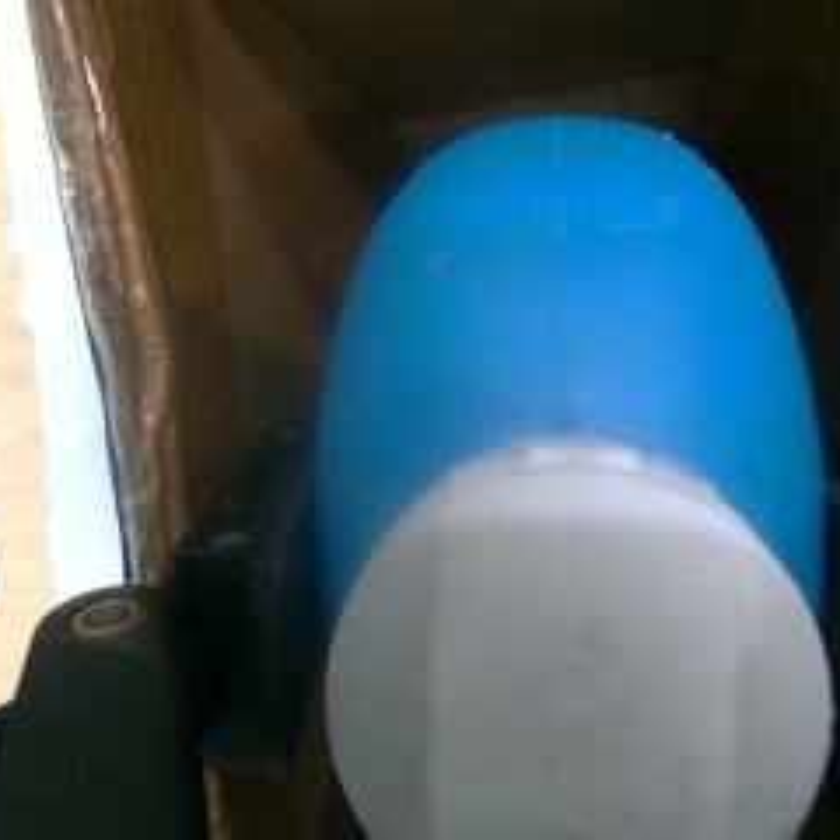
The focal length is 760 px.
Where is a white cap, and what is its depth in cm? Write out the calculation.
Position in the image: (579, 691)
Endpoints: (334, 638), (817, 638)
Size in the image = 817 - 334 = 483 px
Real size ≈ 3.9 cm
Depth = focal length × real size / size in the image = 760 × 3.9 / 483 = 6.1 cm
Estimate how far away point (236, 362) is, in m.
0.087
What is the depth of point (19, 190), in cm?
25.9
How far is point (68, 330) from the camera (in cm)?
26.5
